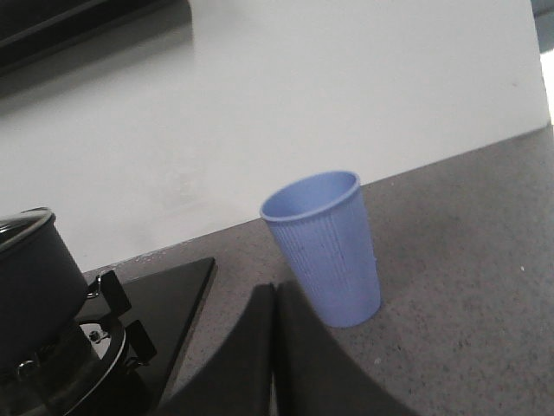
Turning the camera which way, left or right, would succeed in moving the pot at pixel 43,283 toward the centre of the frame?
left
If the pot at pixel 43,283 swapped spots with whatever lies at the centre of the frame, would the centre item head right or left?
left
